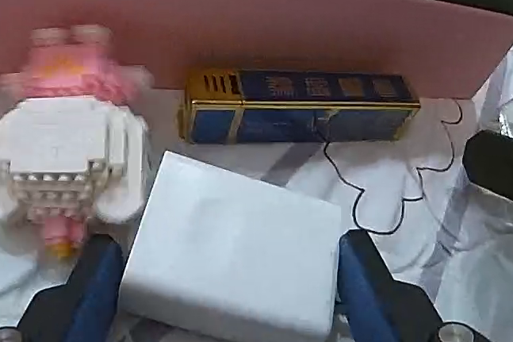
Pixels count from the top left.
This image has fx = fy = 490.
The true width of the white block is 4.8 cm.
